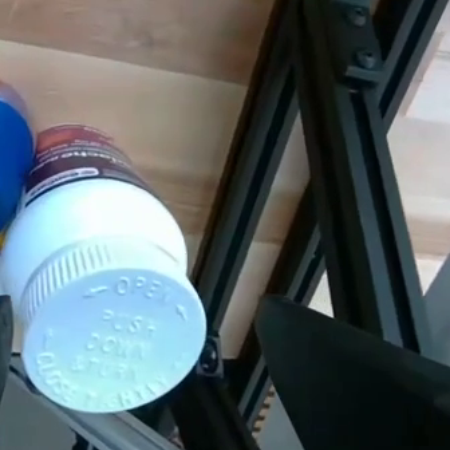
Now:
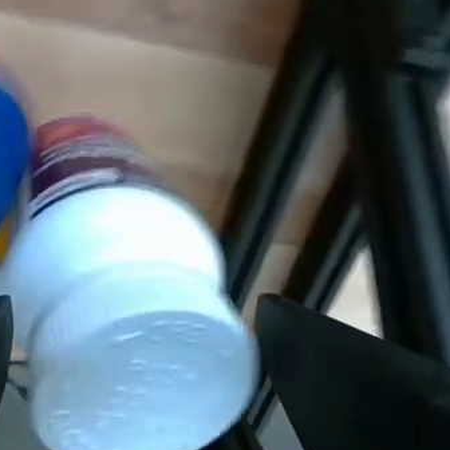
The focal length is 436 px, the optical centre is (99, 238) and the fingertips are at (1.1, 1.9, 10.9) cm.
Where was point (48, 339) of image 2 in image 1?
[34, 294]
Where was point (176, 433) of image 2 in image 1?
[143, 377]
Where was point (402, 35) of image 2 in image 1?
[342, 54]
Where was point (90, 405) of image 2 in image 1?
[69, 349]
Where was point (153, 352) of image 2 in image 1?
[119, 304]
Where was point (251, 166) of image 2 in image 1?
[230, 170]
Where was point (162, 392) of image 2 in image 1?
[129, 340]
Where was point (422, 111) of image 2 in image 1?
[364, 118]
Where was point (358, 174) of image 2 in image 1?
[316, 175]
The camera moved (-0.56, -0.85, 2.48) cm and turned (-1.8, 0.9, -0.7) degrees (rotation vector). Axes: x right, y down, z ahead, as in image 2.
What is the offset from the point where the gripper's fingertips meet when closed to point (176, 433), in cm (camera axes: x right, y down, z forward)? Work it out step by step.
Same point in image 1: (143, 377)
Lens distortion: small
With the camera's turn undone = (143, 377) rotated by (1.8, -0.9, 0.7) degrees = (134, 362)
Disparity in y = 362 - 433 = -71 px
Pixels from centre = 362 - 238 = 124 px
Depth = (focal length × move down - pixels from centre × move ahead) / disparity = (436 × (-0.85) - 124 × 2.48) / (-71) = (-370.6 - 307.52) / (-71) = -678.12 / (-71) = 9.6 cm
Right of the camera = (x - centre x) × depth / focal length = (176 - 99) × 9.6 / 436 = 1.7 cm
Down from the camera = (y - centre y) × depth / focal length = (433 - 238) × 9.6 / 436 = 4.3 cm
Offset = (right, down, depth) - fingertips = (1.7, 4.3, 9.6) - (1.1, 1.9, 10.9) = (0.6, 2.4, -1.3) cm
Is that point where the fingertips would close? no
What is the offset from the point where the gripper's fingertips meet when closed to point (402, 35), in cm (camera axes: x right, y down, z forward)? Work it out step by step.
Same point in image 1: (342, 54)
Lens distortion: small
With the camera's turn undone = (342, 54) rotated by (1.8, -0.9, 0.7) degrees = (339, 42)
Disparity in x = 339 - 402 = -63 px
Pixels from centre = 339 - 99 = 240 px
Depth = (focal length × move right - pixels from centre × move ahead) / disparity = (436 × (-0.56) - 240 × 2.48) / (-63) = (-244.16 - 595.2) / (-63) = -839.36 / (-63) = 13.3 cm
Right of the camera ≈ 9.4 cm
Down from the camera ≈ -6.3 cm
Offset = (right, down, depth) - fingertips = (9.4, -6.3, 13.3) - (1.1, 1.9, 10.9) = (8.3, -8.2, 2.4) cm
Is that point where the fingertips would close? no
